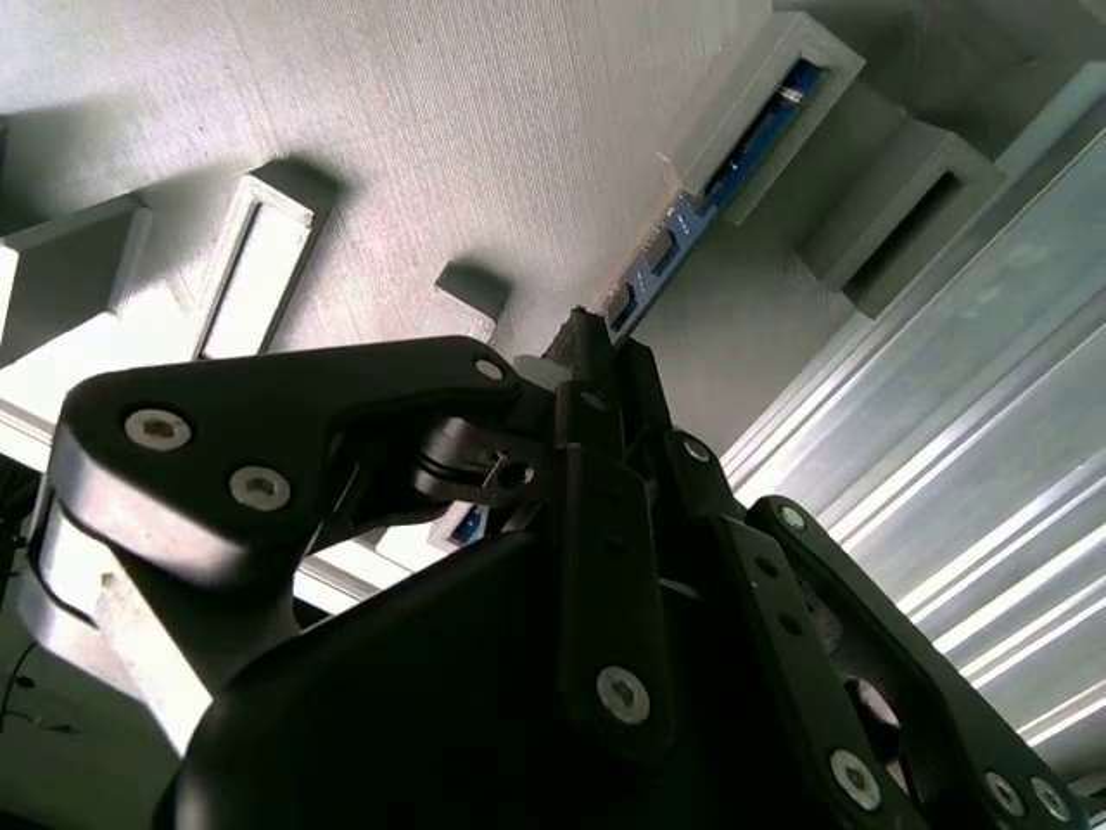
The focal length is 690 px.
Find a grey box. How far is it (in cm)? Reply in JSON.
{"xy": [927, 182], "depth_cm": 12.9}
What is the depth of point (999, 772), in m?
0.082
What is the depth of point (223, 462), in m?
0.075
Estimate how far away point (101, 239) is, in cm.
15.8
